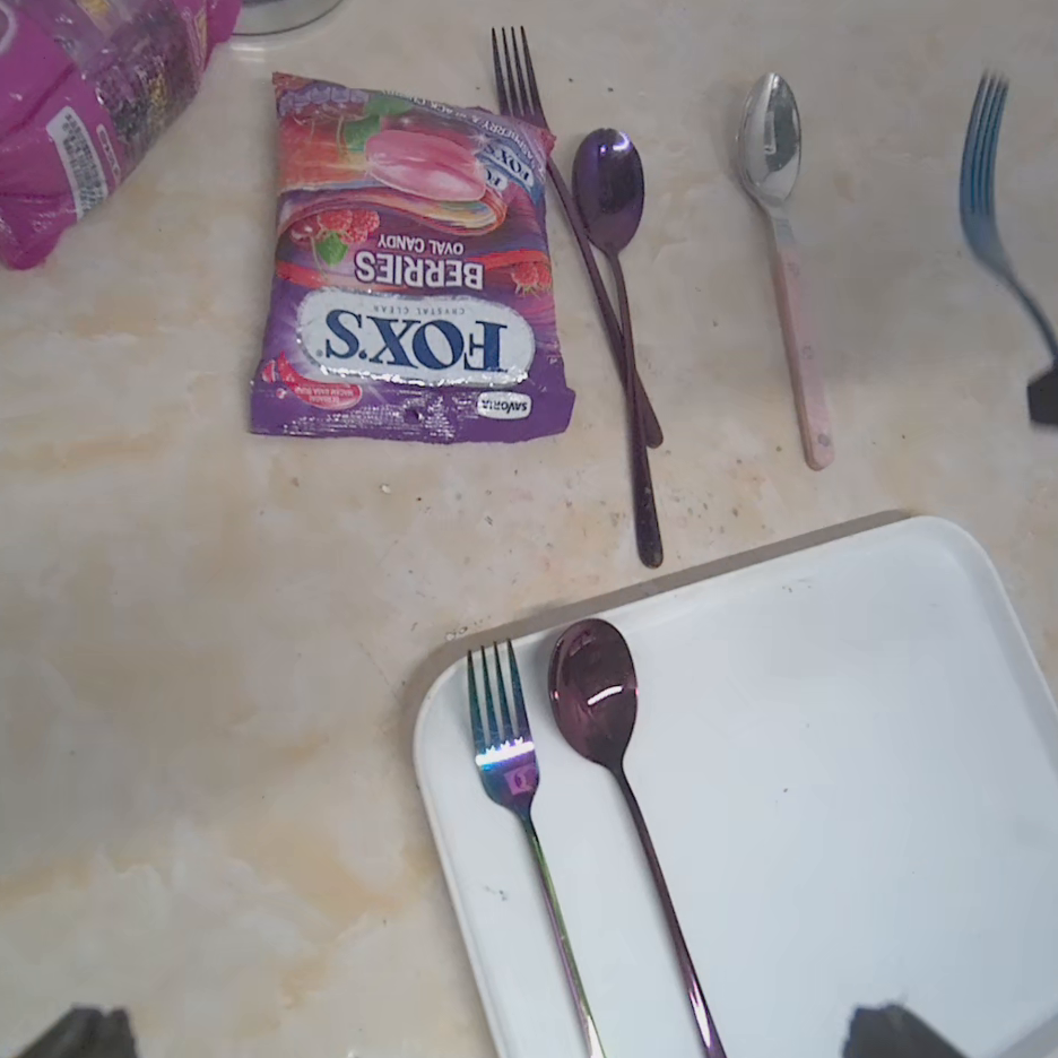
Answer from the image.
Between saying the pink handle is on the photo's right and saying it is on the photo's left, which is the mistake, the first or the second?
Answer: the second
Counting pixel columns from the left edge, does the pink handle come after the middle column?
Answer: yes
